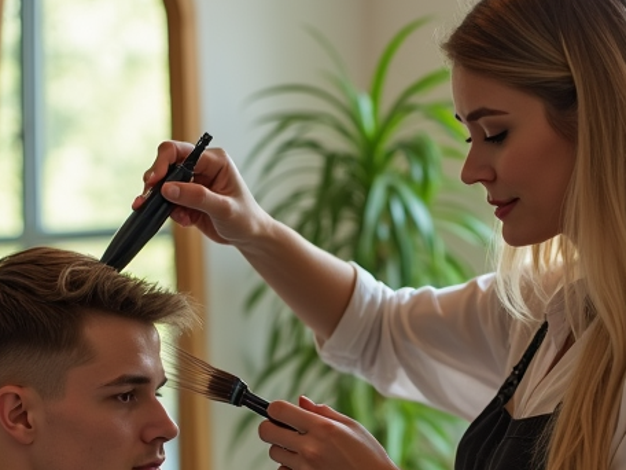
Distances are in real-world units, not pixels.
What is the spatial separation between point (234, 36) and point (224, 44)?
0.04m

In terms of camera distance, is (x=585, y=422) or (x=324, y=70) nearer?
(x=585, y=422)

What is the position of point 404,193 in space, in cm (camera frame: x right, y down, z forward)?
(22, -10, 361)

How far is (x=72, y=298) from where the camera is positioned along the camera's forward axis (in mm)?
1892

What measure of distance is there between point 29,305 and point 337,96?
2.34 metres

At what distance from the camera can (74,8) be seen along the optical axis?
3564 mm

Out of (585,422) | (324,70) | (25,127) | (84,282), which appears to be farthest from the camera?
(324,70)

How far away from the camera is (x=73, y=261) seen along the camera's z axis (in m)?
1.91

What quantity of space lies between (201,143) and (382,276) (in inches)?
64.9

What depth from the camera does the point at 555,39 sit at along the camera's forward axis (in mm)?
1686

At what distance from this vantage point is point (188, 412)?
3568mm

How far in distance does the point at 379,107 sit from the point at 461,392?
172 cm

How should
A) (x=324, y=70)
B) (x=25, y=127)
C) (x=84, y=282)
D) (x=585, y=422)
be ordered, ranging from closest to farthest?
(x=585, y=422) < (x=84, y=282) < (x=25, y=127) < (x=324, y=70)

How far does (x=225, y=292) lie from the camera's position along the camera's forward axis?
3.71 m

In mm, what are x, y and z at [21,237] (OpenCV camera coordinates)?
(-676, 4, 3420)

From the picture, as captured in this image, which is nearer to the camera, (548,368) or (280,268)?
(548,368)

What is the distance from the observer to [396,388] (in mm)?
2378

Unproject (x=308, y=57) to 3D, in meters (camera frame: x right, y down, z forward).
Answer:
(-0.01, -0.48, 4.07)

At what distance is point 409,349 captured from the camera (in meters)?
2.23

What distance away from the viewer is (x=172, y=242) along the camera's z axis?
365 cm

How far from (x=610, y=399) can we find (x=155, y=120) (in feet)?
7.65

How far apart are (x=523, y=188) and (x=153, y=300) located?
524 millimetres

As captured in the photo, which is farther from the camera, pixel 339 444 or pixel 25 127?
pixel 25 127
